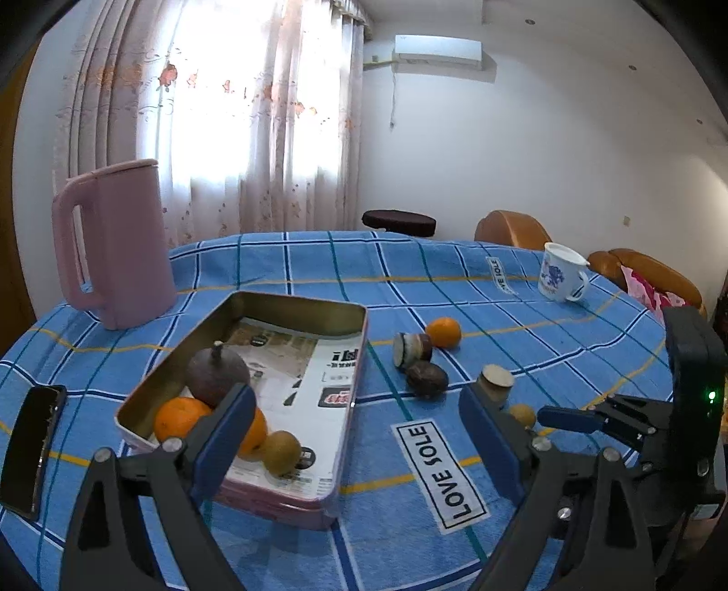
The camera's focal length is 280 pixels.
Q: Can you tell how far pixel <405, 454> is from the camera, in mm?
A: Approximately 178 mm
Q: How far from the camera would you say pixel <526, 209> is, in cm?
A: Approximately 211.6 cm
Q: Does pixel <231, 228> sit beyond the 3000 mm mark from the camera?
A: No
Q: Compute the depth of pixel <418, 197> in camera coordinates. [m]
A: Approximately 2.419 m
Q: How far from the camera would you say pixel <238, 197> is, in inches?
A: Approximately 47.0 in
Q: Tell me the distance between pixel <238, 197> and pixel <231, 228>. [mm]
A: Approximately 166 mm
